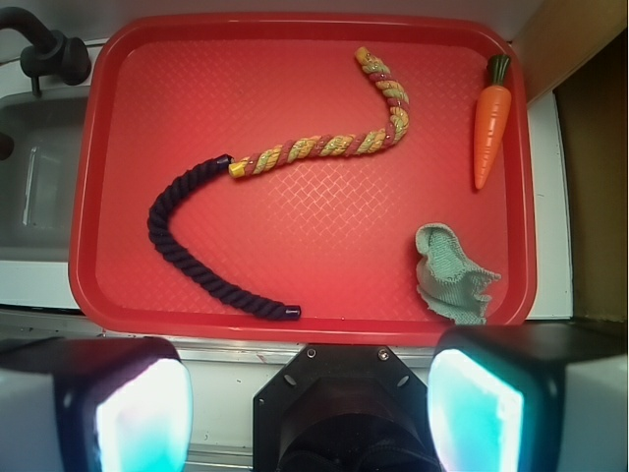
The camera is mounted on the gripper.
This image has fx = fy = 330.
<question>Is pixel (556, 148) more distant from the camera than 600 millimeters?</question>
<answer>no</answer>
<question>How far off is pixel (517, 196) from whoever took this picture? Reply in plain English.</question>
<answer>Estimated at 288 millimeters.</answer>
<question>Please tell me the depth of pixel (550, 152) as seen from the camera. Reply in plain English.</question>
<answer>I'd say 296 millimeters.</answer>
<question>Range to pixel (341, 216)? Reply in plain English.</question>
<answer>Pixel (341, 216) sits about 305 millimeters away.</answer>
